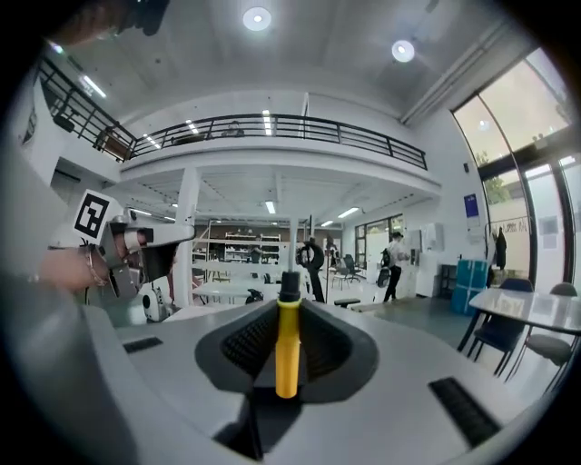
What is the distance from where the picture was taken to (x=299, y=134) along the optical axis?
94.62 inches

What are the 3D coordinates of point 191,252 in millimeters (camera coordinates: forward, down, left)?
(1978, 312, 1705)

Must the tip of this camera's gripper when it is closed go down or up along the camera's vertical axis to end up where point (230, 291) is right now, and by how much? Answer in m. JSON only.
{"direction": "down", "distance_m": 0.915}

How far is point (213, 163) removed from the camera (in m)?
1.950

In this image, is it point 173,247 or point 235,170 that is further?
point 235,170

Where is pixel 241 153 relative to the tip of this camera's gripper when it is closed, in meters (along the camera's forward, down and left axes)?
(1.884, -1.376, 0.849)

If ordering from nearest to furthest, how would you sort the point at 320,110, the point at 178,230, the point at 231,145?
the point at 178,230 < the point at 231,145 < the point at 320,110

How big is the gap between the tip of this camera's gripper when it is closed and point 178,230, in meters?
0.194

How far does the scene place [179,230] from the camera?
179 millimetres

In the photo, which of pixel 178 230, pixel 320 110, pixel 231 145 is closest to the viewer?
pixel 178 230

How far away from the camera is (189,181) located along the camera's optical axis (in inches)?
74.77

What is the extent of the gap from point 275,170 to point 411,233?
3.782 metres

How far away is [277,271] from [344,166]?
2.196 m

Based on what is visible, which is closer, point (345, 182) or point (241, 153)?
point (241, 153)

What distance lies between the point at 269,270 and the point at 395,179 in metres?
3.008

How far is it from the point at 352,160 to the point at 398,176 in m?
1.061

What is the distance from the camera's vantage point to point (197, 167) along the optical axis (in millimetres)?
1938

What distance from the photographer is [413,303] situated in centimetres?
230.9

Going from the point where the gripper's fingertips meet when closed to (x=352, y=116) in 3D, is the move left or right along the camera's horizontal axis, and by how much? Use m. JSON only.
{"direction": "right", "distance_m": 1.505}

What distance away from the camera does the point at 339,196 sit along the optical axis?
4037 mm

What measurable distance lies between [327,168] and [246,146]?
1360mm

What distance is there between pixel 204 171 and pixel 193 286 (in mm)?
2083

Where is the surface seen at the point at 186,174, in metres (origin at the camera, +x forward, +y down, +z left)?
(1.900, -1.004, 1.824)

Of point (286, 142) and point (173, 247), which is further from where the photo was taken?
point (286, 142)

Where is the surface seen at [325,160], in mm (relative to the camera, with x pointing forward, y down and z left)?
(2101, -1220, -540)

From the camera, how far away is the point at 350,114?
8.771 feet

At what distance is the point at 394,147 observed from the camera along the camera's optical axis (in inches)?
102.94
